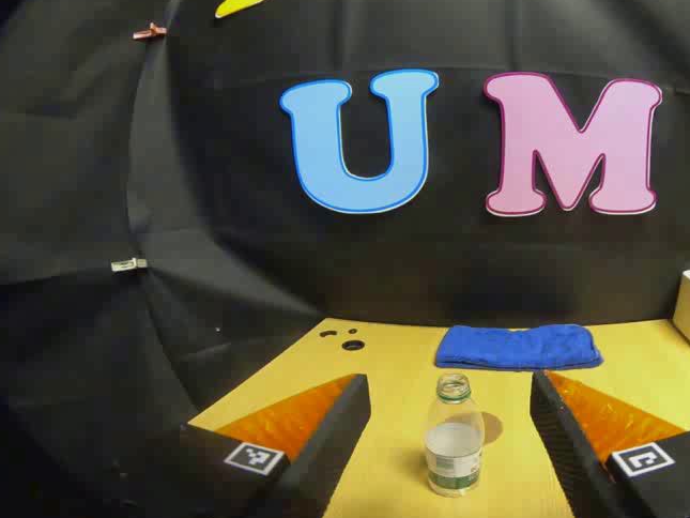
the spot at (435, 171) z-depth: 58.1cm
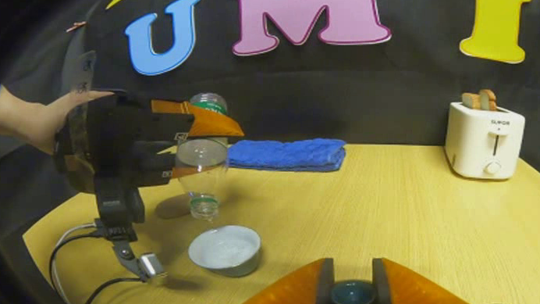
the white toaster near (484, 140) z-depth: 31.1cm
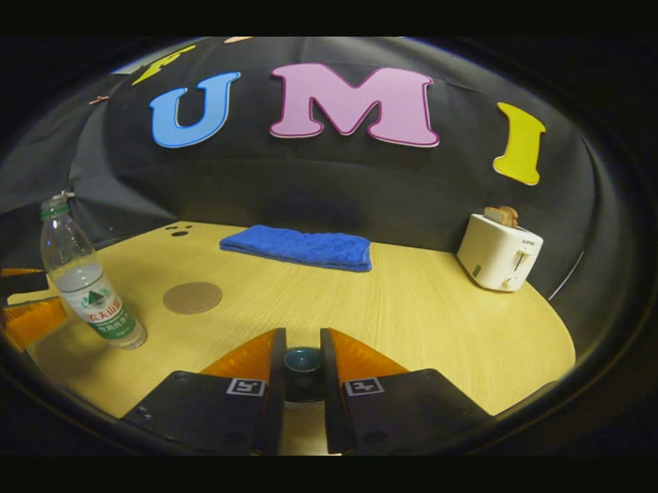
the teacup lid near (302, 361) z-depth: 10.4cm
